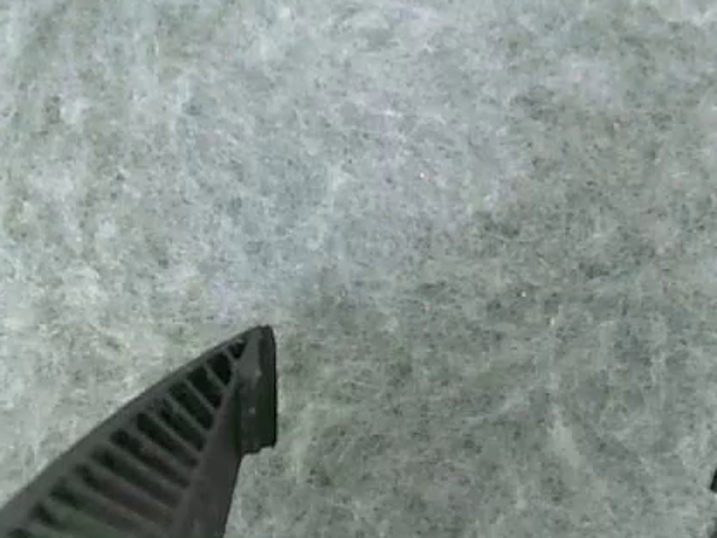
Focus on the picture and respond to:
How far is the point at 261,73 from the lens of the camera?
0.157 m

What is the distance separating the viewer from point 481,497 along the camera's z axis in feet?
0.491

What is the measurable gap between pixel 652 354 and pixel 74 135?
12.2cm

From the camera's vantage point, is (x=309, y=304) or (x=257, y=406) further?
(x=309, y=304)

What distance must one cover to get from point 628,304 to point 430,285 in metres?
0.041

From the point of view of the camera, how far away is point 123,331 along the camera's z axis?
5.71 inches

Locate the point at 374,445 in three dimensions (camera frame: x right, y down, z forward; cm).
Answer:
(0.3, 3.3, 14.8)

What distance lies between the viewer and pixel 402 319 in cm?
15.3

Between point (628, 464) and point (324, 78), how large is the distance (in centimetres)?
9.7

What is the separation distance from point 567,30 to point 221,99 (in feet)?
0.251

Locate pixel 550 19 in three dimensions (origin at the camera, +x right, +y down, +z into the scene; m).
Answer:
(0.042, -0.054, 0.168)

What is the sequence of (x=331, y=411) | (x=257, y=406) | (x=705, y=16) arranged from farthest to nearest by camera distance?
(x=705, y=16) > (x=331, y=411) > (x=257, y=406)

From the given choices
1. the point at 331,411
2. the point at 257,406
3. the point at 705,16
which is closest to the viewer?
the point at 257,406

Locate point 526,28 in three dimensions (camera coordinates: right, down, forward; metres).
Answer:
(0.036, -0.052, 0.167)

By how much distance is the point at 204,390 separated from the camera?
0.378ft

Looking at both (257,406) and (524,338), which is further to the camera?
(524,338)

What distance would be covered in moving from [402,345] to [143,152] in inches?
2.49

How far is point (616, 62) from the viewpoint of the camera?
169mm

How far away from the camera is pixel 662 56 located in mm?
171

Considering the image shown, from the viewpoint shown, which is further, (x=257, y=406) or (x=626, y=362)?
(x=626, y=362)

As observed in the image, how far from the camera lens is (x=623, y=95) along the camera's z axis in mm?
168

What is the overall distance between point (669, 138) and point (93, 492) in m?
0.136

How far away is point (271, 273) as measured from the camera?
151 mm
